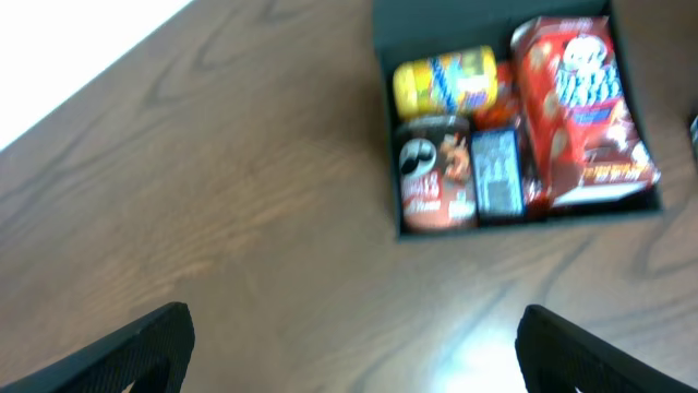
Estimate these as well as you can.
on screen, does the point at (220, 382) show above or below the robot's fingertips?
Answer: Below.
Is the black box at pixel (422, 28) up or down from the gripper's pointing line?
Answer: Up.
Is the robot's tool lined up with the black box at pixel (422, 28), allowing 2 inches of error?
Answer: Nope.
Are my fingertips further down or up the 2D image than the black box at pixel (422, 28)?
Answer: Down.
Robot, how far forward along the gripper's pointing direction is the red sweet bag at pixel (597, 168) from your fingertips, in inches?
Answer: Around 6 inches.
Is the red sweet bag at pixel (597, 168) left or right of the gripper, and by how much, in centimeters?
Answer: Right by 17 centimeters.
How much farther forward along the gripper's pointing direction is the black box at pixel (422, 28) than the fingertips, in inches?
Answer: Around 11 inches.
